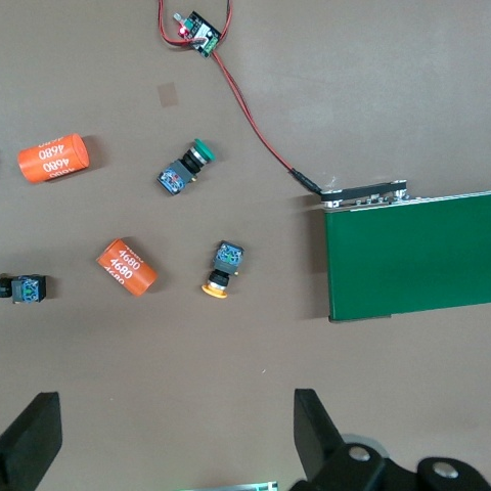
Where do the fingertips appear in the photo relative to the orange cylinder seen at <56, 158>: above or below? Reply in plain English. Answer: In the photo, the fingertips are below the orange cylinder seen at <56, 158>.
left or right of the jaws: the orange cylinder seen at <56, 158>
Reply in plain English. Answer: Hmm, left.
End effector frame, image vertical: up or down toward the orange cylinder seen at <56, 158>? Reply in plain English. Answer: Nudge it up.
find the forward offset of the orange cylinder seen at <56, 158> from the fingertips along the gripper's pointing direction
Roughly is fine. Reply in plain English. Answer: Still 0.37 m.
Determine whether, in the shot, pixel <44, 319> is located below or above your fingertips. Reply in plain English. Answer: Pixel <44, 319> appears above the fingertips in the shot.
